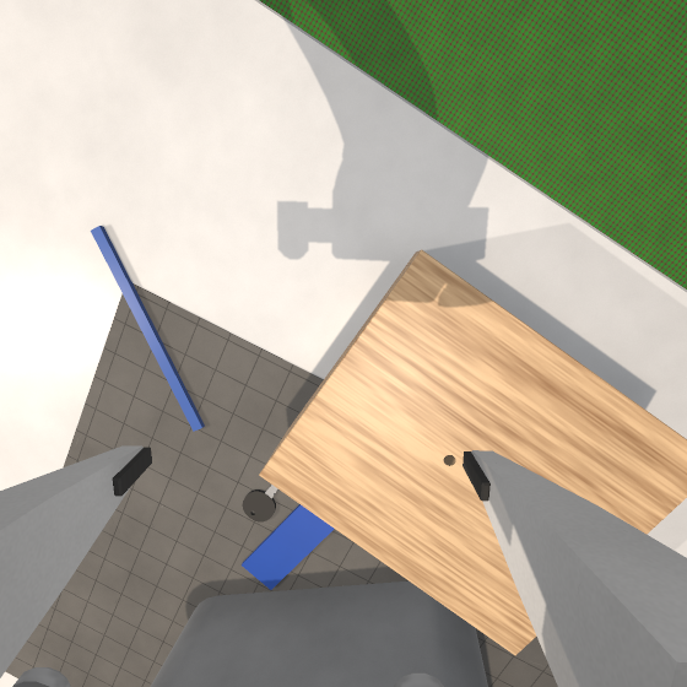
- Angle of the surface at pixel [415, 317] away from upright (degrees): 90
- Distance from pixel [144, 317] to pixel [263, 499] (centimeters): 17.0
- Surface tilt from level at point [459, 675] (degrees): 90
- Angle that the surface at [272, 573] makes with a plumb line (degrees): 90
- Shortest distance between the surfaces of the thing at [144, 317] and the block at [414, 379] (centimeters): 6.8
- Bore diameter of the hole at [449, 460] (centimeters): 0.7
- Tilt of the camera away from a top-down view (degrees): 14
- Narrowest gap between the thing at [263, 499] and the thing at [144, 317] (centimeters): 6.5
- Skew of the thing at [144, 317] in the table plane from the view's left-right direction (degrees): 66
